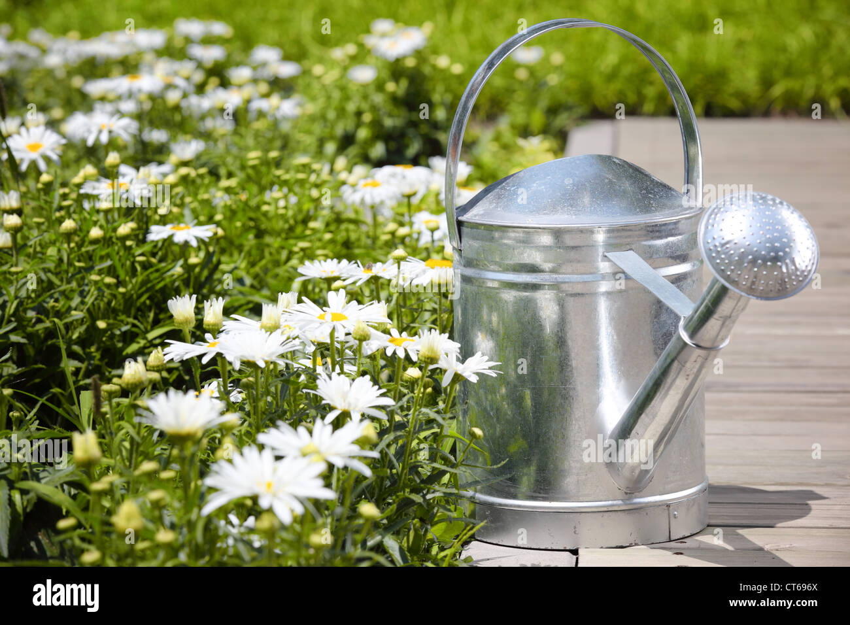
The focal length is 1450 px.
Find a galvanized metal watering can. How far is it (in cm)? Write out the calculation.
Pixel: (603, 330)
Opposite edges: (573, 546), (641, 41)
Size in the image = sqrt((641 - 573)^2 + (546 - 41)^2) = 510 px
Physical size ≈ 40.2 cm
Depth = focal length * physical size / size in the image = 1450 * 40.2 / 510 = 114.3 cm
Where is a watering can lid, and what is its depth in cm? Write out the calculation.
Pixel: (577, 197)
Opposite edges: (459, 208), (699, 206)
Size in the image = sqrt((699 - 459)^2 + (208 - 206)^2) = 240 px
Physical size ≈ 19.1 cm
Depth = focal length * physical size / size in the image = 1450 * 19.1 / 240 = 115.4 cm
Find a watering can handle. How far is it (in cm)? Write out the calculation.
Pixel: (527, 36)
Opposite edges: (453, 121), (690, 103)
Size in the image = sqrt((690 - 453)^2 + (121 - 103)^2) = 238 px
Physical size ≈ 19.3 cm
Depth = focal length * physical size / size in the image = 1450 * 19.3 / 238 = 117.6 cm
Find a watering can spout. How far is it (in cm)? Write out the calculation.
Pixel: (739, 276)
Opposite edges: (617, 483), (785, 202)
Size in the image = sqrt((785 - 617)^2 + (483 - 202)^2) = 327 px
Physical size ≈ 22.9 cm
Depth = focal length * physical size / size in the image = 1450 * 22.9 / 327 = 101.5 cm
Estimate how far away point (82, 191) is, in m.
1.541
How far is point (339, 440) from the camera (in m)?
0.967
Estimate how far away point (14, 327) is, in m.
1.297
